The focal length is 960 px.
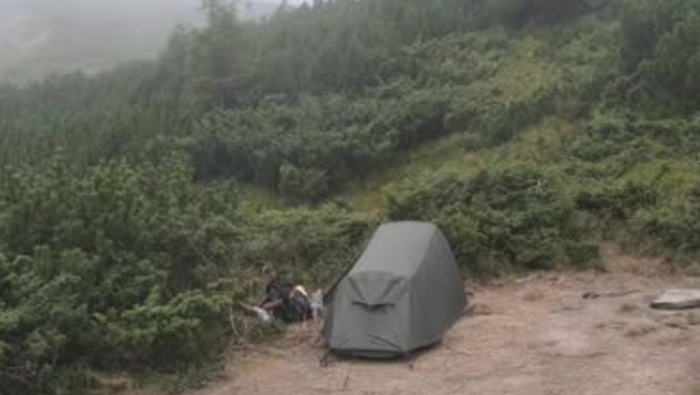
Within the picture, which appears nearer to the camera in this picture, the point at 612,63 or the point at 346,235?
the point at 346,235

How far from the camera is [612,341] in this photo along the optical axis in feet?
35.2

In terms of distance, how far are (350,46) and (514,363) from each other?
1807 centimetres

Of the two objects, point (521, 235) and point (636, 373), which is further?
point (521, 235)

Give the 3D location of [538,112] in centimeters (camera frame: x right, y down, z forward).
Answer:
(406, -183, 2048)

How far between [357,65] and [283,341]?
15811 millimetres

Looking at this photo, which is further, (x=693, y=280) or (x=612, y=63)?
(x=612, y=63)

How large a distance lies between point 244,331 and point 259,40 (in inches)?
846

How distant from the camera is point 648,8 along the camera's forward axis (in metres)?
19.6

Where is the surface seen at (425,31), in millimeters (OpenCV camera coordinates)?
(2254, -4957, 28380)

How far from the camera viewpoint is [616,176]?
52.5ft

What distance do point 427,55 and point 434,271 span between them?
1585 cm

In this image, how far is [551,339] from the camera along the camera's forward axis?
36.3 feet

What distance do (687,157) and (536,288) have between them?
425 centimetres

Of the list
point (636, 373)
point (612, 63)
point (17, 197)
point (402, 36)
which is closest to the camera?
point (636, 373)

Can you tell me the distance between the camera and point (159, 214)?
13011mm

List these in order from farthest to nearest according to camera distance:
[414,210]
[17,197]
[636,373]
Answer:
[414,210], [17,197], [636,373]

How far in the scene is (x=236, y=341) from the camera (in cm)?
1180

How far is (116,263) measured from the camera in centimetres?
1195

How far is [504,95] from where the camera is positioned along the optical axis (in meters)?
22.8

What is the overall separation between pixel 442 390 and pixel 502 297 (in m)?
3.51

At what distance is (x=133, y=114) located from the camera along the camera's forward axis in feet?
88.6

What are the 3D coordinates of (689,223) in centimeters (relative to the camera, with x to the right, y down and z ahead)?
(477, 37, 1340)
